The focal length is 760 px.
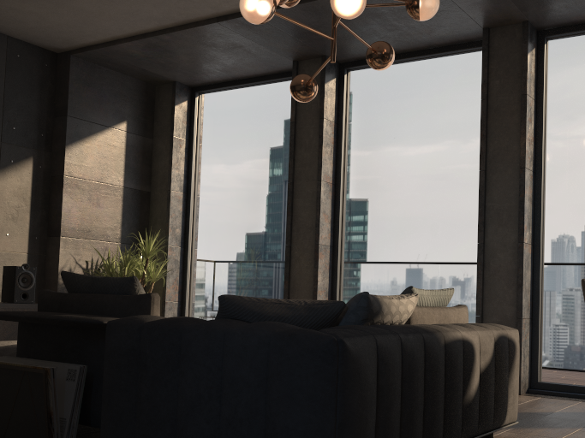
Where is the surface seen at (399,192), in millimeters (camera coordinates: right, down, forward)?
(987, -246, 7000)

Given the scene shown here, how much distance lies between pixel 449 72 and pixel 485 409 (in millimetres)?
4015

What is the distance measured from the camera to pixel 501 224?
6161 millimetres

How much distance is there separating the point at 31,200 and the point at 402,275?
11.9ft

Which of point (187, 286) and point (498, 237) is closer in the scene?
point (498, 237)

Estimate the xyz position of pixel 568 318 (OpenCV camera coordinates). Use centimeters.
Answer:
(221, 80, 604)

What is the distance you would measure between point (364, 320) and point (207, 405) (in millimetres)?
740

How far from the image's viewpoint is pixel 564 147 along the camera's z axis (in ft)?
20.4

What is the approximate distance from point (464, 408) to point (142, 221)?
5.55 m

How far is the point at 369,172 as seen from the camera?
7.20 m

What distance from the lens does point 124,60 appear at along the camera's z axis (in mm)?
7654

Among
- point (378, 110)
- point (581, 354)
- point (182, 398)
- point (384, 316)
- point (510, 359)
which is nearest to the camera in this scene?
point (182, 398)

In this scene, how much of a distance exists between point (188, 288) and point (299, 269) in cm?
166

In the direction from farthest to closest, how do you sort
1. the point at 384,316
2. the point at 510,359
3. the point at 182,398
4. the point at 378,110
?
the point at 378,110, the point at 510,359, the point at 384,316, the point at 182,398

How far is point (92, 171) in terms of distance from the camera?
25.3 ft

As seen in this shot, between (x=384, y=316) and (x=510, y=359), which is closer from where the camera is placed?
(x=384, y=316)

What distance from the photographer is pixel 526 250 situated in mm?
6060

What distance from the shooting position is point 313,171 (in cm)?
723

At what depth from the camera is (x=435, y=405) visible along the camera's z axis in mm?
3051

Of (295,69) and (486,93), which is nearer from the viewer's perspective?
(486,93)

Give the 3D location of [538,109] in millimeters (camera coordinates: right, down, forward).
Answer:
(2037, -909, 6329)

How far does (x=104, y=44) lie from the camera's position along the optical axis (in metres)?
7.28

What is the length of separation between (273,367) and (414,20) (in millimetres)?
4430
